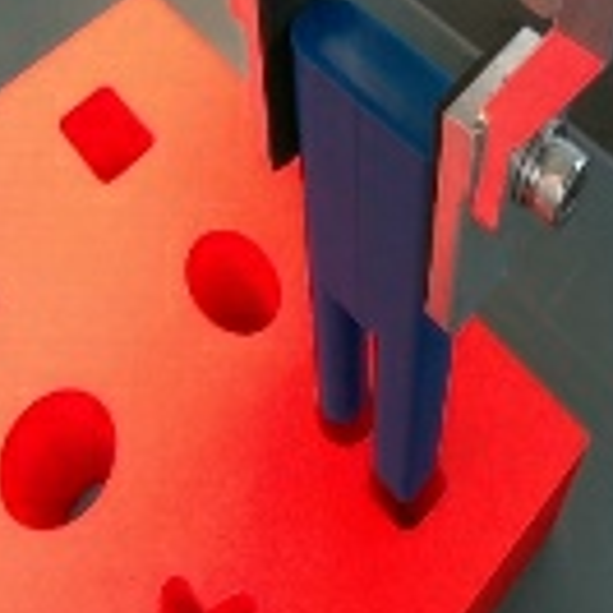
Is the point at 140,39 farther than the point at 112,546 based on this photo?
Yes

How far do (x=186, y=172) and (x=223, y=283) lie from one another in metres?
0.033

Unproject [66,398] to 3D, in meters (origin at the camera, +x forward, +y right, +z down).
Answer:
(0.228, -0.075, 0.022)

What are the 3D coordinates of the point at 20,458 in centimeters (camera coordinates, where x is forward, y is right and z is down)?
(22.6, -8.9, 3.6)

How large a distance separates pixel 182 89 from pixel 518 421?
0.517 feet

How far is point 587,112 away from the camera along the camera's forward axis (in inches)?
12.32

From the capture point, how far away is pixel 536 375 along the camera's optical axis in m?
0.271

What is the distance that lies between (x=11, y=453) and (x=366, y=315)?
0.125 meters

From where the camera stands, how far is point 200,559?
0.652 ft

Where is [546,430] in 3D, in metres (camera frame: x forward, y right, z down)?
(0.208, 0.071, 0.028)

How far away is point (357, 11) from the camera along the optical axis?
13.7 cm

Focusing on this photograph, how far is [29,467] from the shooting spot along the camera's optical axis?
0.230m

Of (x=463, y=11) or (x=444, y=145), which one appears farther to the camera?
(x=463, y=11)

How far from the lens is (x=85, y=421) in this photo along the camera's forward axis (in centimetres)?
23.5

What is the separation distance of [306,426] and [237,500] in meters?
0.026

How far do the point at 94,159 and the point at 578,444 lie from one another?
0.655 ft

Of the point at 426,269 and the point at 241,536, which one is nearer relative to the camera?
the point at 426,269

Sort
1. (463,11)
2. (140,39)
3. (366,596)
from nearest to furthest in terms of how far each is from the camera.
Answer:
1. (366,596)
2. (140,39)
3. (463,11)

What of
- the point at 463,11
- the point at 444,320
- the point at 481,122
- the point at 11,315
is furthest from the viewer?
the point at 463,11

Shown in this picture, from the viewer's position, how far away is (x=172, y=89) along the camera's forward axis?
0.281m

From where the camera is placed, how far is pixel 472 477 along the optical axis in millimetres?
204

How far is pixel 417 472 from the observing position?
0.184m

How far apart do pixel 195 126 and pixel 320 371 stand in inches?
4.18
